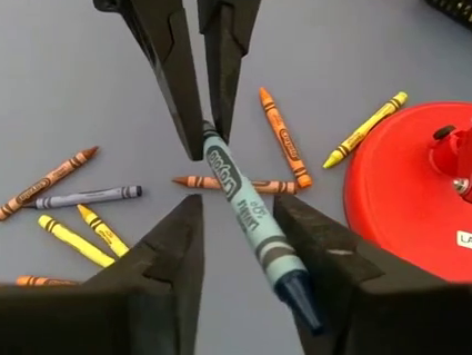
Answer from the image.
Would a student be correct in claiming the camera is closer to the blue-grey crayon at 283,266 than to the yellow crayon at 392,106?
Yes.

Would pushing the blue-grey crayon at 283,266 toward the yellow crayon at 392,106 send it rightward in this image?
Yes.

Explaining to a person looking back at the camera: is the blue-grey crayon at 283,266 on their right or left relative to the yellow crayon at 392,106?
Right.

In a depth map coloured red for near and blue for far, would the yellow crayon at 392,106 be redder than the blue-grey crayon at 283,266?
No.

If the image is revealed gradually from the bottom up, which of the blue-grey crayon at 283,266 or the yellow crayon at 392,106 appears last?
The yellow crayon.

